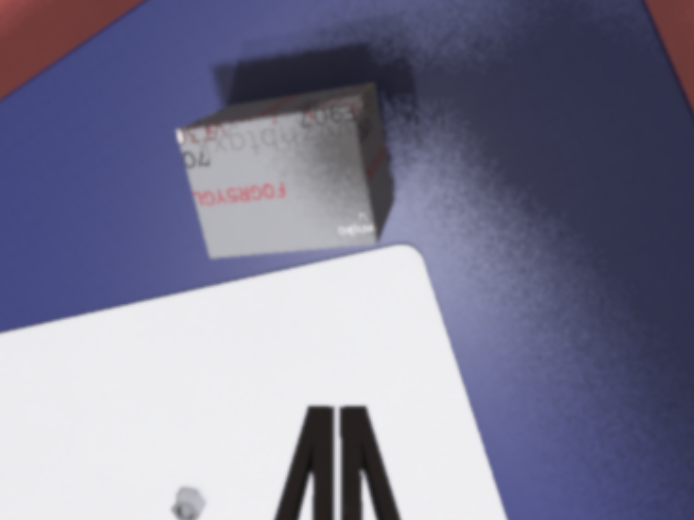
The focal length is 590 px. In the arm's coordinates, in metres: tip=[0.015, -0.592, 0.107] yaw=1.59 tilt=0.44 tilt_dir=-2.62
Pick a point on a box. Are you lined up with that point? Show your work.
Box: at (290, 173)
Spot straight below the gripper: (410, 191)
Offset right in the picture ≈ -0.039 m
Offset up in the picture ≈ 0.021 m
Picture right, in the arm's axes = (cos(yaw), sin(yaw)) = (cos(1.59), sin(1.59)) = (-0.019, 1.000)
Picture up, in the arm's axes = (-sin(yaw), cos(yaw)) = (-1.000, -0.019)
Move = offset right × picture right + offset up × picture up = -0.039 × (-0.019, 1.000) + 0.021 × (-1.000, -0.019) = (-0.020, -0.039) m
Target = tip + move = (0.015, -0.592) + (-0.020, -0.039) = (-0.005, -0.631) m
Length of the move = √((-0.020)² + (-0.039)²) = 0.044 m
Lined up (within 0.02 m)? 0.044 ≥ 0.02, so no
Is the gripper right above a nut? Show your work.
Nut: at (188, 507)
Spot straight below the gripper: (410, 191)
Offset right in the picture ≈ -0.119 m
Offset up in the picture ≈ -0.195 m
Picture right, in the arm's axes = (cos(yaw), sin(yaw)) = (cos(1.59), sin(1.59)) = (-0.019, 1.000)
Picture up, in the arm's axes = (-sin(yaw), cos(yaw)) = (-1.000, -0.019)
Move = offset right × picture right + offset up × picture up = -0.119 × (-0.019, 1.000) + (-0.195) × (-1.000, -0.019) = (0.197, -0.115) m
Target = tip + move = (0.015, -0.592) + (0.197, -0.115) = (0.212, -0.707) m
Length of the move = √(0.197² + (-0.115)²) = 0.228 m
Lined up (within 0.02 m)? 0.228 ≥ 0.02, so no
